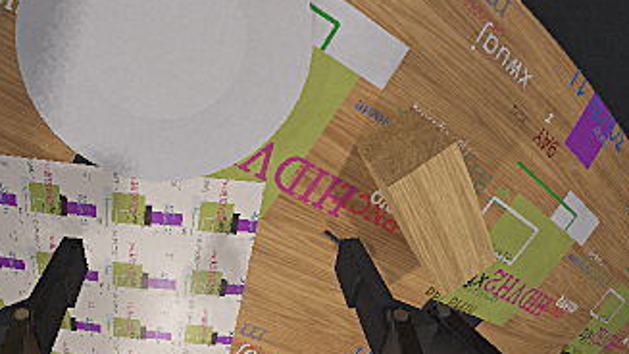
Tell me which of the point at (418, 274) and the block @ (429, 199) sits nearer to the lens.
Answer:
the block @ (429, 199)
What's the range from the camera to the point at (408, 108)?
Answer:
~31.1cm
Give me the depth of the plate @ (164, 33).
Answer:
~24.2cm
So is the point at (160, 193) further from the camera than 10cm, would you say? (Y/N)
Answer:
Y
Taking the point at (176, 58) as the reference, how far behind it is the point at (187, 351) in depth?
Answer:
~12.4cm
So how far away from us is the point at (493, 2) in this picture?
Answer:
~29.0cm
What depth would a depth sensor at the camera report for the point at (333, 170)?
Answer:
~31.9cm
